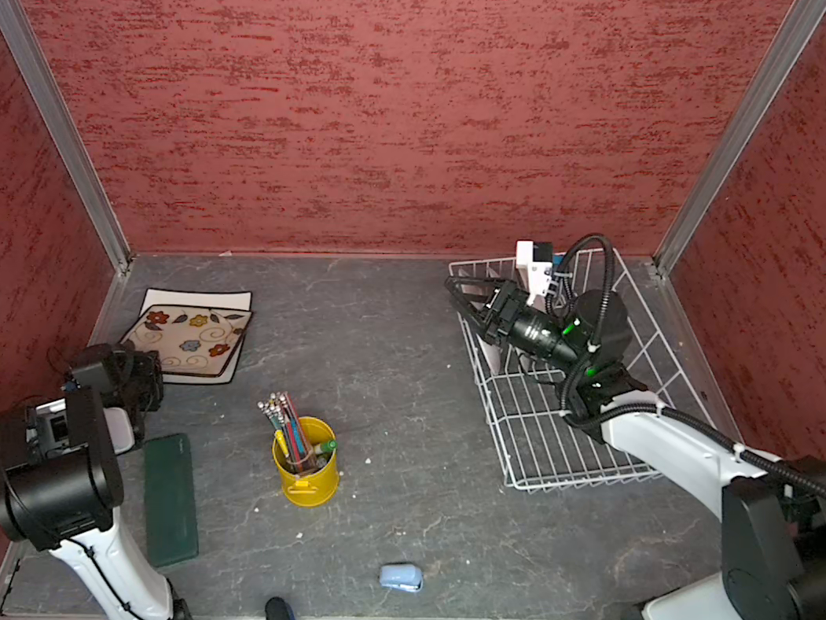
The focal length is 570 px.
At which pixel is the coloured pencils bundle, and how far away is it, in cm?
(299, 452), 84.2 cm
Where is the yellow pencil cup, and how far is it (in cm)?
(313, 488), 82.7 cm
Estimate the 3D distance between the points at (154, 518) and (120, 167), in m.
0.665
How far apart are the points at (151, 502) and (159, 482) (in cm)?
3.2
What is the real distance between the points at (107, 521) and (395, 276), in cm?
80.7
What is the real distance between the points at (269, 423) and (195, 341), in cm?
30.7
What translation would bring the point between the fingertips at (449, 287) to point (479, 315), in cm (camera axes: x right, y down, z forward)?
2.6, 3.7, -7.7
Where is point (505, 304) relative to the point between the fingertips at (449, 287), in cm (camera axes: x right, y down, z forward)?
6.0, 2.4, -7.6
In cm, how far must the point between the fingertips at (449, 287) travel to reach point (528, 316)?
11.6
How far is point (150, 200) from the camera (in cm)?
117.3
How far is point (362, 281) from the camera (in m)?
1.216
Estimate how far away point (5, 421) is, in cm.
53.8
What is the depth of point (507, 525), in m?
0.880
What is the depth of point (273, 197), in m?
1.162
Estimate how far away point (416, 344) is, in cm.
110.9
